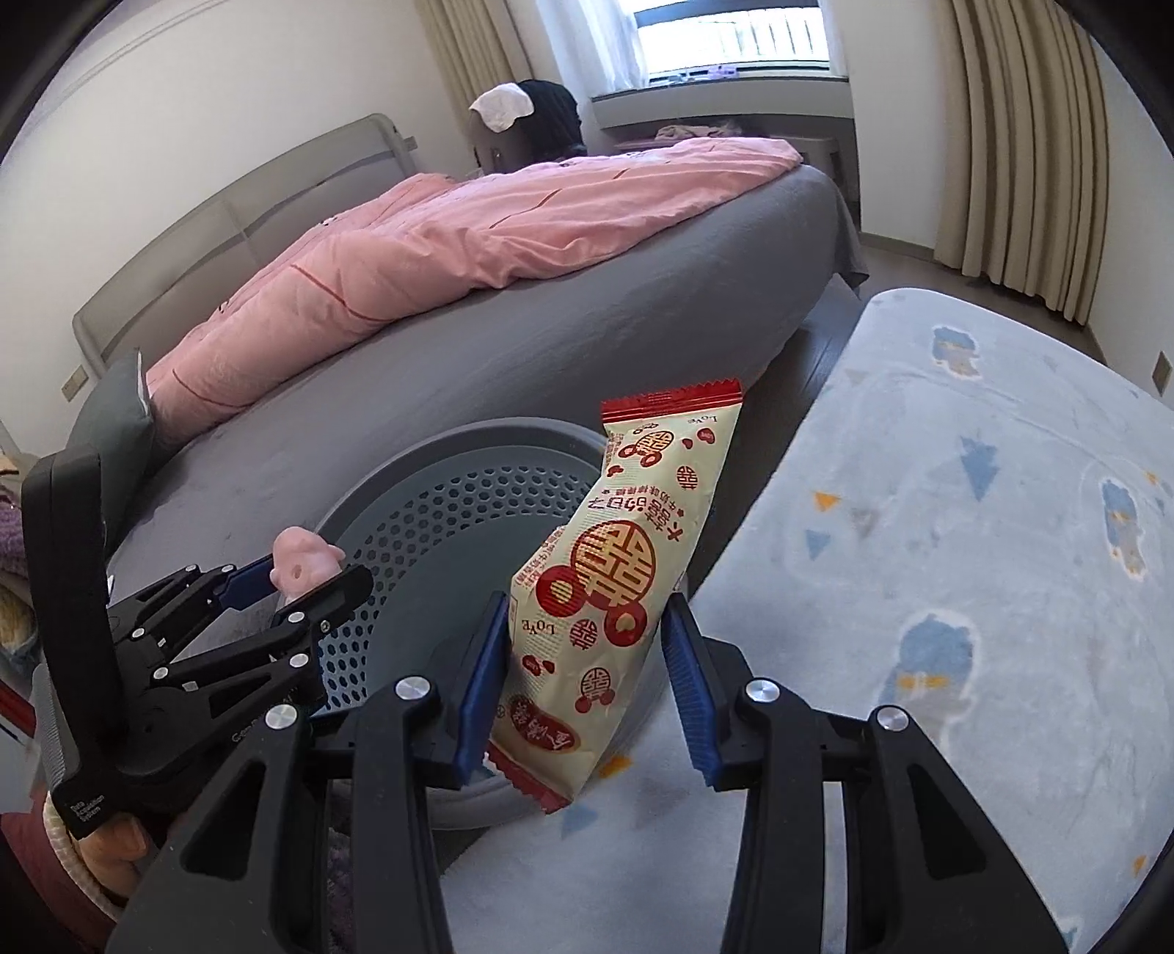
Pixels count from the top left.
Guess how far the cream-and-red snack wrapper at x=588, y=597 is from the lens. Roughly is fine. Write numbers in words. Four inches
